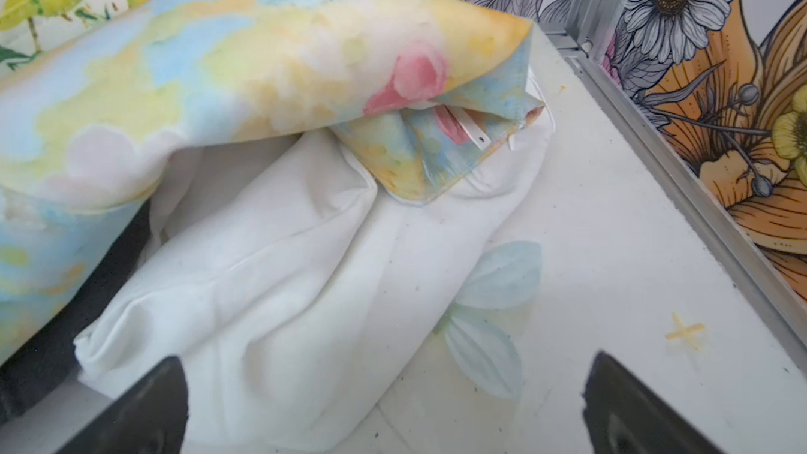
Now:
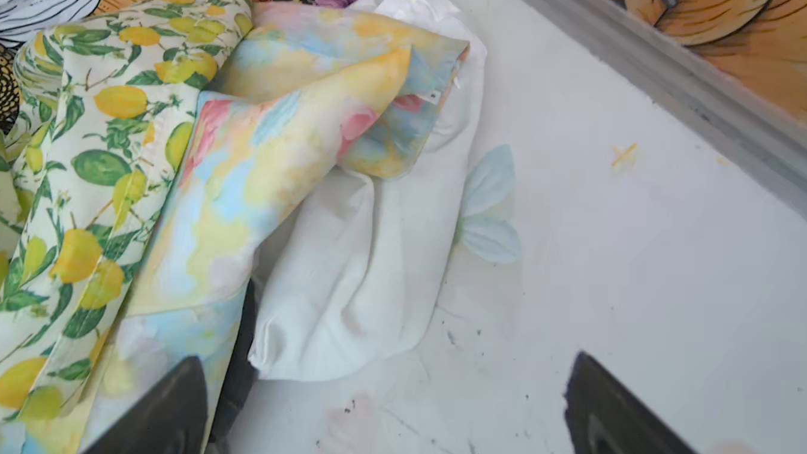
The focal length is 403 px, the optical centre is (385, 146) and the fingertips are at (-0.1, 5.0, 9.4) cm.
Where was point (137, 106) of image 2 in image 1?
out of view
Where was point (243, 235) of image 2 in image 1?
[165, 116]
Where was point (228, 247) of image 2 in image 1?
[129, 121]
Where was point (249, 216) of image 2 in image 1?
[193, 94]
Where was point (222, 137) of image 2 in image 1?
out of view
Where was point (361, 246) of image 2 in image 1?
[321, 265]
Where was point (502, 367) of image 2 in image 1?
out of view
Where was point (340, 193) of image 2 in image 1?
[329, 180]
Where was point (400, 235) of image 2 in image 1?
[378, 281]
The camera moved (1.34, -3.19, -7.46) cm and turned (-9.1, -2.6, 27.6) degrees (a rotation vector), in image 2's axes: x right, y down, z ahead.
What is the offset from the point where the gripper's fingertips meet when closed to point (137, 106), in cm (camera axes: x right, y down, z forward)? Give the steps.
Match in image 1: out of view, so can't triangulate
Estimated depth: about 22.0 cm
Right of the camera = (x - centre x) * depth / focal length = (137 - 385) * 22.0 / 403 = -13.5 cm
Down from the camera = (y - centre y) * depth / focal length = (106 - 146) * 22.0 / 403 = -2.2 cm
Offset = (right, down, depth) - fingertips = (-13.5, -2.2, 22.0) - (-0.1, 5.0, 9.4) = (-13.4, -7.2, 12.6) cm
Is that point where the fingertips would close? no
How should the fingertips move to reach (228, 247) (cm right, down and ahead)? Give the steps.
Match in image 1: (129, 121)
Lens distortion: small, but non-square pixels can throw off triangulation
Estimated depth: about 16.4 cm
Right of the camera: about -6.4 cm
Down from the camera: about 3.8 cm
Offset = (right, down, depth) - fingertips = (-6.4, 3.8, 16.4) - (-0.1, 5.0, 9.4) = (-6.3, -1.2, 7.0) cm
Is that point where the fingertips would close? no
